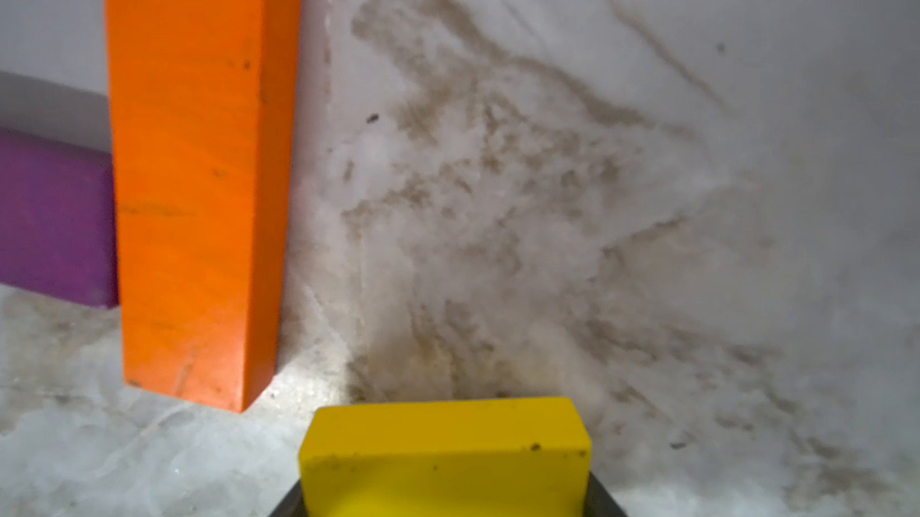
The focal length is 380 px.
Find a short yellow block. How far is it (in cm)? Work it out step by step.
Pixel: (461, 478)
Endpoints: (302, 485), (588, 474)
Size in the image = sqrt((588 - 302)^2 + (485 - 474)^2) = 286 px
Physical size ≈ 6.0 cm
Depth = focal length * physical size / size in the image = 380 * 6.0 / 286 = 8.0 cm
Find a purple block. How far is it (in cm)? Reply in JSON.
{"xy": [16, 203], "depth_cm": 7.5}
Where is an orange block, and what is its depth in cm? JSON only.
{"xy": [203, 0], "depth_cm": 6.3}
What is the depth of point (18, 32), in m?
0.081
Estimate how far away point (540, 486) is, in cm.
8.0
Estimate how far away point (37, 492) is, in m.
0.114
